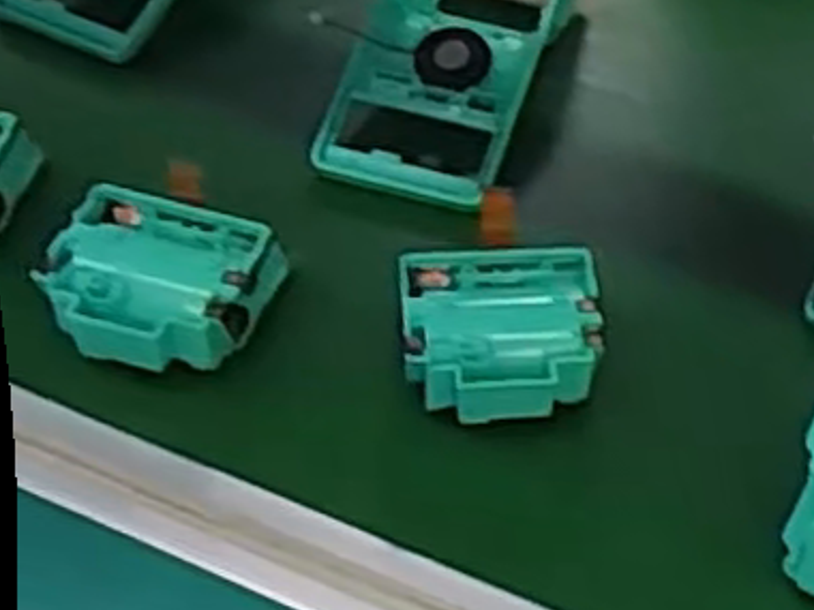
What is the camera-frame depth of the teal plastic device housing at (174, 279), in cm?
60.1
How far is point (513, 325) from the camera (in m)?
0.574
